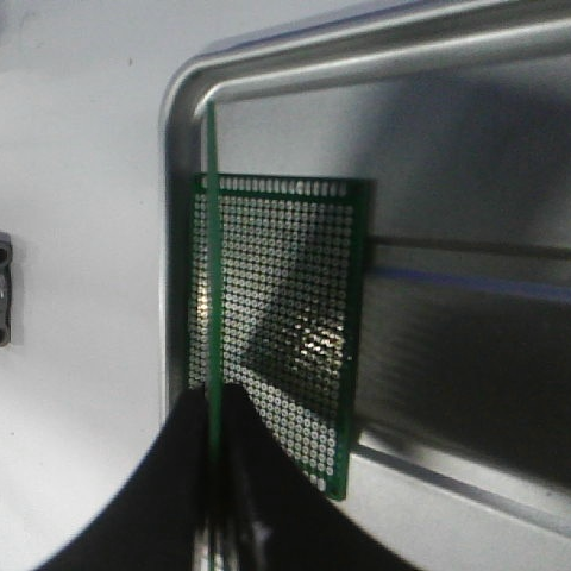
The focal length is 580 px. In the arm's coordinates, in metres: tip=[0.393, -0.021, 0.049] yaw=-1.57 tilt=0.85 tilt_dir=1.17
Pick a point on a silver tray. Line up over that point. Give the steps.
Silver tray: at (175, 143)
Spot straight below the gripper: (339, 391)
Gap right in the picture ≈ -0.053 m
Gap up in the picture ≈ 0.068 m
Picture right, in the arm's axes = (cos(yaw), sin(yaw)) = (cos(-1.57), sin(-1.57)) = (0.001, -1.000)
Picture up, in the arm's axes = (-sin(yaw), cos(yaw)) = (1.000, 0.001)
Move = gap right × picture right + gap up × picture up = -0.053 × (0.001, -1.000) + 0.068 × (1.000, 0.001) = (0.068, 0.053) m
New position = tip + move = (0.393, -0.021) + (0.068, 0.053) = (0.461, 0.032) m
Distance to move = √(0.068² + 0.053²) = 0.086 m
Lined up before the move (within 0.02 m)? 0.086 ≥ 0.02, so no
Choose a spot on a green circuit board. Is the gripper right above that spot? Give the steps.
Green circuit board: at (213, 238)
Spot straight below the gripper: (339, 391)
Gap right in the picture ≈ -0.006 m
Gap up in the picture ≈ 0.039 m
Picture right, in the arm's axes = (cos(yaw), sin(yaw)) = (cos(-1.57), sin(-1.57)) = (0.001, -1.000)
Picture up, in the arm's axes = (-sin(yaw), cos(yaw)) = (1.000, 0.001)
Move = gap right × picture right + gap up × picture up = -0.006 × (0.001, -1.000) + 0.039 × (1.000, 0.001) = (0.039, 0.006) m
New position = tip + move = (0.393, -0.021) + (0.039, 0.006) = (0.432, -0.015) m
Distance to move = √(0.039² + 0.006²) = 0.039 m
Lined up (within 0.02 m)? 0.039 ≥ 0.02, so no
